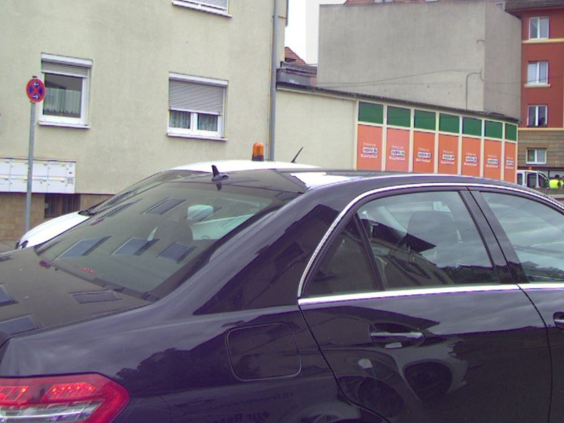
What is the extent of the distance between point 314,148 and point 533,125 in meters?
37.7

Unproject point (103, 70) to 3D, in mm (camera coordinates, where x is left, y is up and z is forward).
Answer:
(3830, 2896, 12753)

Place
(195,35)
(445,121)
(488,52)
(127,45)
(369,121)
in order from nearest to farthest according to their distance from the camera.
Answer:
(127,45)
(195,35)
(369,121)
(445,121)
(488,52)

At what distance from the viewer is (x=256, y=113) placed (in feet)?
50.4

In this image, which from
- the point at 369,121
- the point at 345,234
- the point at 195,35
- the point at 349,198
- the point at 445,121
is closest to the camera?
the point at 349,198

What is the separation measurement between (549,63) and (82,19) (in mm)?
44637

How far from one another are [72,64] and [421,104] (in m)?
11.0

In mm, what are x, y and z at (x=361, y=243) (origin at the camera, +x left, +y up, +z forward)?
(-442, -167, 3556)

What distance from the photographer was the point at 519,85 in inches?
1949

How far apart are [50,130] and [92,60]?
1711 millimetres

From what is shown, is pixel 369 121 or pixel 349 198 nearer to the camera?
pixel 349 198

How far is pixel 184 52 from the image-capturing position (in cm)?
1396

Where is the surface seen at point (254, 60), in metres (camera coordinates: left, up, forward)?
(0.71, 3.65, 15.26)

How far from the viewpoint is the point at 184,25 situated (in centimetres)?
1394

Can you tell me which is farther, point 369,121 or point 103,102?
point 369,121

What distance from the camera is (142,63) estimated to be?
1329 cm

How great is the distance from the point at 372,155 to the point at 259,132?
4.12m

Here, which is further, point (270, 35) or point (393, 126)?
point (393, 126)

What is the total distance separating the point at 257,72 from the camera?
50.3 feet

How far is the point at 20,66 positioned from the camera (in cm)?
1164

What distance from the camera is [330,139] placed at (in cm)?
1708

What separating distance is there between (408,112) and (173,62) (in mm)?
8140

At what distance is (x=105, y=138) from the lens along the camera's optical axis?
12.9 meters
